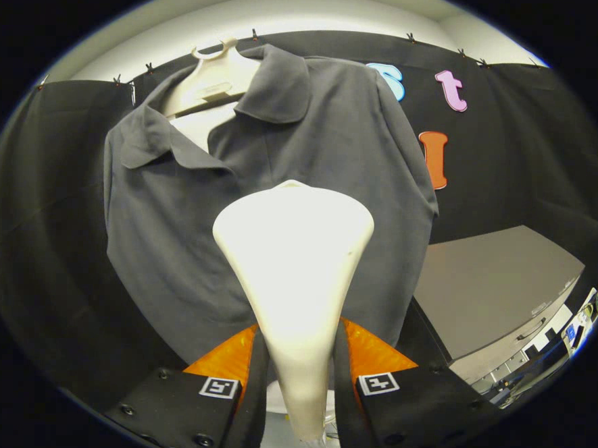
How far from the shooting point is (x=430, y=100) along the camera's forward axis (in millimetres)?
654

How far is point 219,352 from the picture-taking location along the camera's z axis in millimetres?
88

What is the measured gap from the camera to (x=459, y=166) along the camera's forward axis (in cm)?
77.9

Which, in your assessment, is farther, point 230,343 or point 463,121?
point 463,121

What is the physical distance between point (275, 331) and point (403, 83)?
1.02 metres

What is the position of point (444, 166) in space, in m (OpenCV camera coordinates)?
(0.657, -0.304, 0.786)

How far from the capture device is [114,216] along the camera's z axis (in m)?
0.25

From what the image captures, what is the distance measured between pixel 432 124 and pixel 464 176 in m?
0.33

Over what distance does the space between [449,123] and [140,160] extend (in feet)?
3.57

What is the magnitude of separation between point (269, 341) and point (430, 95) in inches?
42.41

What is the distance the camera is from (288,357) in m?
0.10

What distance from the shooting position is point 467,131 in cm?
69.6

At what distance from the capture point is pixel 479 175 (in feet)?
2.56

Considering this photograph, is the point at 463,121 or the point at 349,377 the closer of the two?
the point at 349,377

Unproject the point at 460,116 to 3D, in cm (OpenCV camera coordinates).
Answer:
(75.3, -58.6, 66.7)

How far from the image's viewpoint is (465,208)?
85.5 cm
